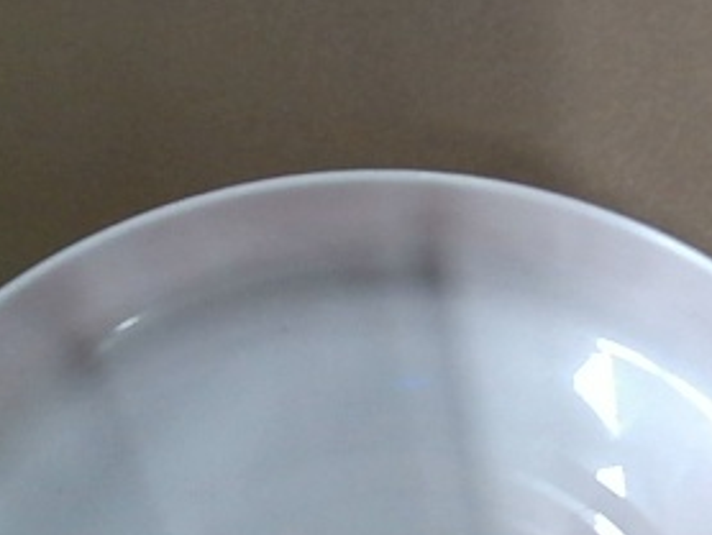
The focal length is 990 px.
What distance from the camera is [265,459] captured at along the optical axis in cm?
15.1

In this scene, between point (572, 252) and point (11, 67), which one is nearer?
point (572, 252)

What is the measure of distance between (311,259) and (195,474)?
37 mm

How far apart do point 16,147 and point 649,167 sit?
0.316ft

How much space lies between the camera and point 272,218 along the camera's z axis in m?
0.143

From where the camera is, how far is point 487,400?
5.82 inches

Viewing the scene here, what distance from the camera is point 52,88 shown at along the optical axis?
16.2cm

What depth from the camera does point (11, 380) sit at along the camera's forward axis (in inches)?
5.83

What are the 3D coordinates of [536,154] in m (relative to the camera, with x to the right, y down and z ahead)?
(0.028, -0.017, 0.156)

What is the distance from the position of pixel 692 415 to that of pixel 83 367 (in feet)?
0.295

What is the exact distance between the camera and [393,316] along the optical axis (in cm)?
14.9

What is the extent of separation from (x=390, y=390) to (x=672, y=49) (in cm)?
6.9

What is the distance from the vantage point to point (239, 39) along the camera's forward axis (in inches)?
6.32

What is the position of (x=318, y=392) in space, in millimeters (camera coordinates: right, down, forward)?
(-5, 19, 150)

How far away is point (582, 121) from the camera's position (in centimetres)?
15.5

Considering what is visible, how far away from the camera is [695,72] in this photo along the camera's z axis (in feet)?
0.506

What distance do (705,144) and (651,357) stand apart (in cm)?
3.6

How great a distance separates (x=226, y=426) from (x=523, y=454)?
4.5 cm

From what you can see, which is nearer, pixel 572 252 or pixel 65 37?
pixel 572 252

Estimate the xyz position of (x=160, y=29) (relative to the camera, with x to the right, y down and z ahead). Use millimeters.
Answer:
(-29, -35, 161)
